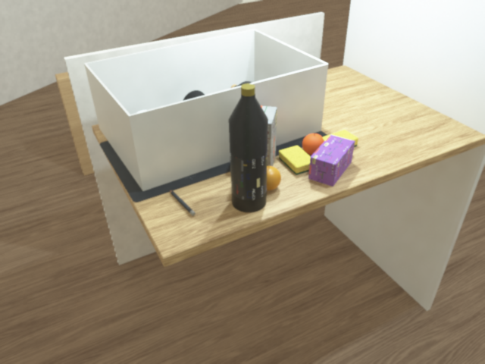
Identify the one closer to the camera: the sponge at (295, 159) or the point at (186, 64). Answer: The sponge at (295, 159) is closer.
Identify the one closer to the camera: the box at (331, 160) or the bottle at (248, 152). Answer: The bottle is closer.
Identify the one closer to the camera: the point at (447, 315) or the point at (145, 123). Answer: The point at (145, 123) is closer.
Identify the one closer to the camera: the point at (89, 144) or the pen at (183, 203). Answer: The pen at (183, 203) is closer.
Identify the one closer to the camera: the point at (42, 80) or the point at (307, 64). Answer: The point at (307, 64) is closer.
